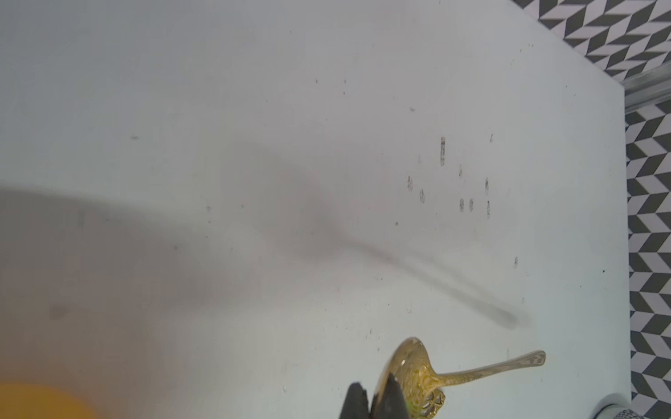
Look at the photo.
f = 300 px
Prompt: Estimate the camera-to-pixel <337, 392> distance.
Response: 7.0 inches

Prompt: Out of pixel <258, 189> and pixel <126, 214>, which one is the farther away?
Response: Pixel <258, 189>

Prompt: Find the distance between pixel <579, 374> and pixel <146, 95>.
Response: 17.1 inches

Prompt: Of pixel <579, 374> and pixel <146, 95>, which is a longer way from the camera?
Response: Pixel <579, 374>

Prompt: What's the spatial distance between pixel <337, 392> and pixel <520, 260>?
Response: 8.1 inches

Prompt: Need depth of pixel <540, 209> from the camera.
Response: 11.7 inches

